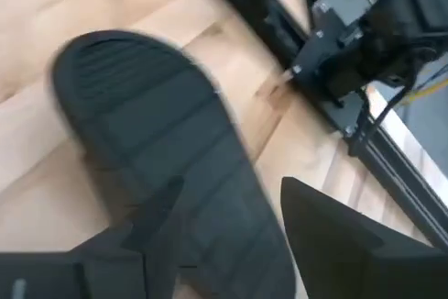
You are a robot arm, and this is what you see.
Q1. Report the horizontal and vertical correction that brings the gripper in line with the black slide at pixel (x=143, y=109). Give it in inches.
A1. 1.8 in to the left / 0.5 in up

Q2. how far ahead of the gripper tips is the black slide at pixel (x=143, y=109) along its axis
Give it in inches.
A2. approx. 2.3 in

